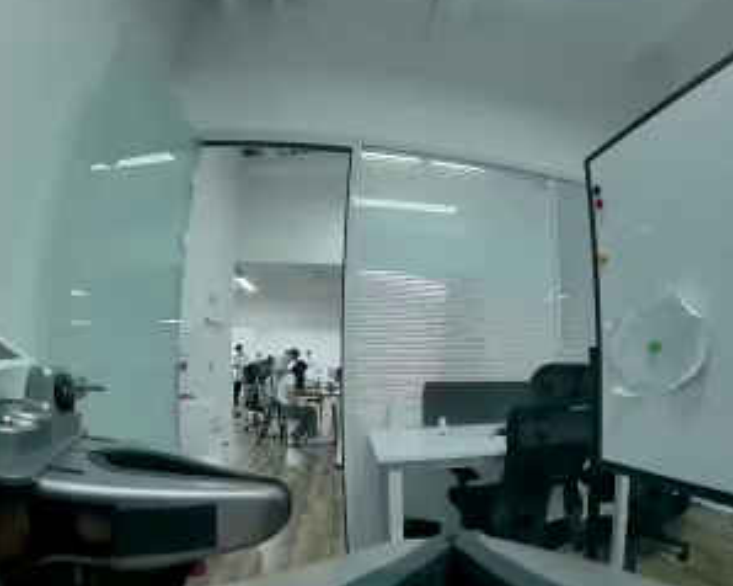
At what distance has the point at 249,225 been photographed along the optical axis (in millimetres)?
3969

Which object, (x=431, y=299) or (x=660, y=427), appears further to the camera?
(x=431, y=299)

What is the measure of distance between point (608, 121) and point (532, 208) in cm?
123.4

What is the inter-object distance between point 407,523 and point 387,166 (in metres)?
2.066

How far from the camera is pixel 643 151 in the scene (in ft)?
2.484

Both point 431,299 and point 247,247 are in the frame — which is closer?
point 431,299

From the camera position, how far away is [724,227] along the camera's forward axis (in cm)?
51.8

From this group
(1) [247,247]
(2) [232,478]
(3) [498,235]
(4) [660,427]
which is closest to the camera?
(2) [232,478]

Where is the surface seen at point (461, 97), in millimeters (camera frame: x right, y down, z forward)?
(602, -1377, 2433)

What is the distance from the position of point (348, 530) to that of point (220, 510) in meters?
2.039

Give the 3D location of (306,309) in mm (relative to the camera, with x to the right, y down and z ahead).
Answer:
(-671, 171, 4200)

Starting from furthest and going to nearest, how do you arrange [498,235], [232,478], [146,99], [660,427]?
[498,235] > [146,99] > [660,427] > [232,478]

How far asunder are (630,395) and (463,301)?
1.417 metres

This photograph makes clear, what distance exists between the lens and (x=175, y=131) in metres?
1.845

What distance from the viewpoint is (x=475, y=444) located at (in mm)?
1480

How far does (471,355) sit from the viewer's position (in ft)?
6.772

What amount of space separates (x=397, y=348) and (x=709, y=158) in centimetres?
167.9

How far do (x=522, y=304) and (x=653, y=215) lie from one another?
1501 millimetres

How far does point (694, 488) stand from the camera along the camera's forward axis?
1.615 feet

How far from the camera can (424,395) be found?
76.30 inches

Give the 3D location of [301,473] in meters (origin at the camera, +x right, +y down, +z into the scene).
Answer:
(-0.737, 1.844, 3.621)

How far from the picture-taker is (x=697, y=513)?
1.687 metres
